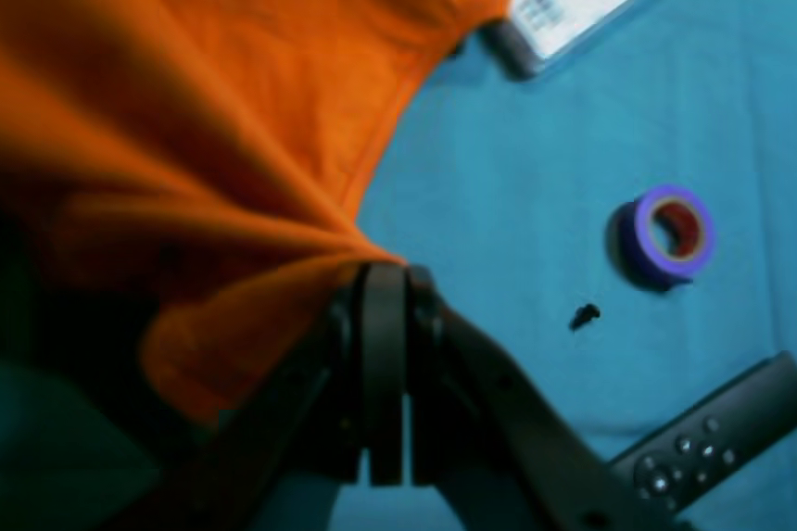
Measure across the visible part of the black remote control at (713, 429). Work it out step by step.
True size ≈ 4.2 cm
Endpoints: (696, 404), (739, 468)
Apparent size = √((739 - 696)² + (468 - 404)²) = 77 px
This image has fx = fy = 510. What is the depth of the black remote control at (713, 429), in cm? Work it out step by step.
Depth = focal length × true size / apparent size = 510 × 4.2 / 77 = 27.8 cm
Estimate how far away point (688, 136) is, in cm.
30.9
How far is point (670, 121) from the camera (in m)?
0.31
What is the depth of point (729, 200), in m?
0.31
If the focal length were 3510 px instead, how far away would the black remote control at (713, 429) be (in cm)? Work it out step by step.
Depth = focal length × true size / apparent size = 3510 × 4.2 / 77 = 191.5 cm
